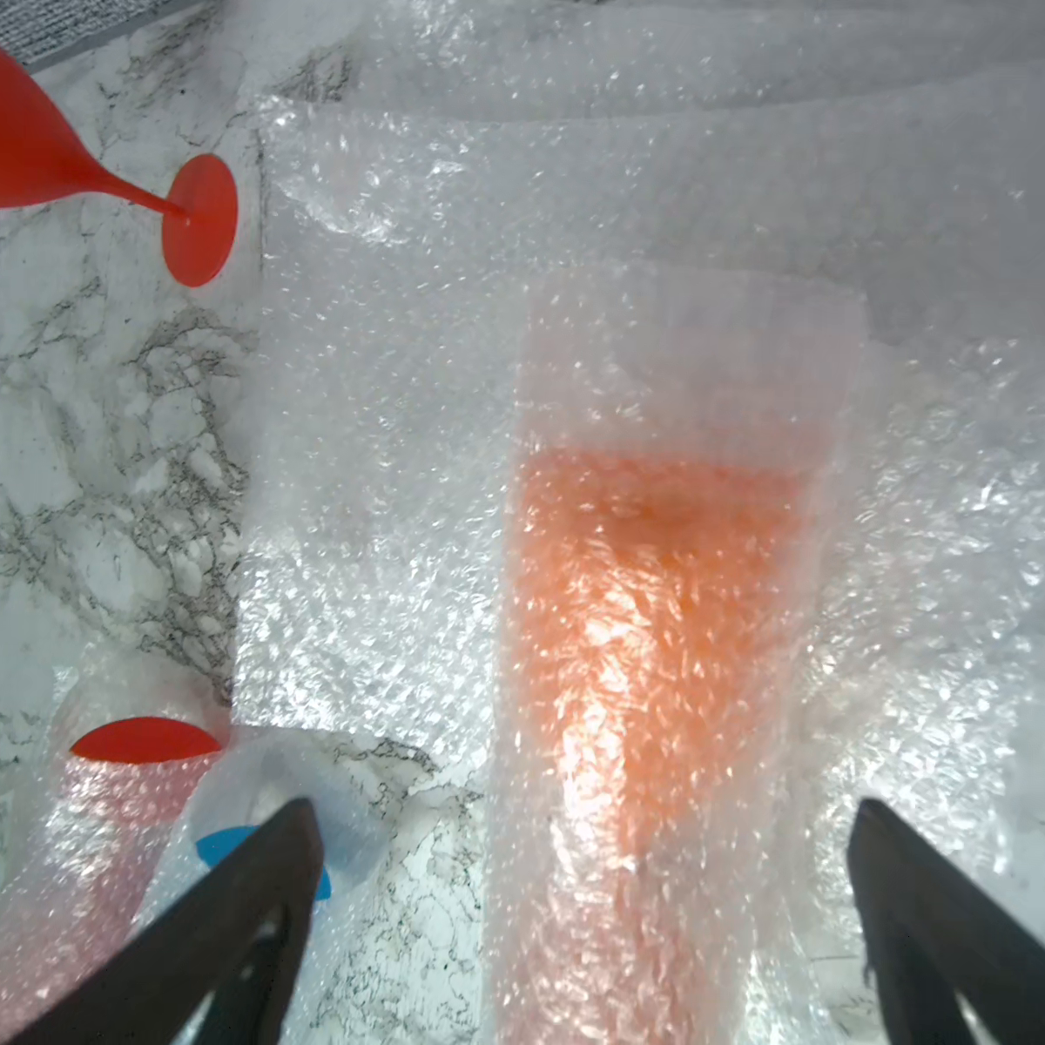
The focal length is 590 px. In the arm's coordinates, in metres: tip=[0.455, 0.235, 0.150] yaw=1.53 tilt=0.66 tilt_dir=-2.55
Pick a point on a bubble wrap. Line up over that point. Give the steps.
Bubble wrap: at (100, 821)
Going straight down, the gripper lands at: (745, 675)
Error right in the picture: about -0.301 m
Error up in the picture: about -0.083 m
Picture right, in the arm's axes = (cos(yaw), sin(yaw)) = (cos(1.53), sin(1.53)) = (0.041, 0.999)
Picture up, in the arm's axes = (-sin(yaw), cos(yaw)) = (-0.999, 0.041)
Move = error right * picture right + error up * picture up = -0.301 * (0.041, 0.999) + (-0.083) * (-0.999, 0.041) = (0.071, -0.304) m
Goal = tip + move = (0.455, 0.235) + (0.071, -0.304) = (0.526, -0.069) m
Length of the move = sqrt(0.071^2 + (-0.304)^2) = 0.312 m
Lined up to begin with (within 0.02 m)? 0.312 >= 0.02, so no
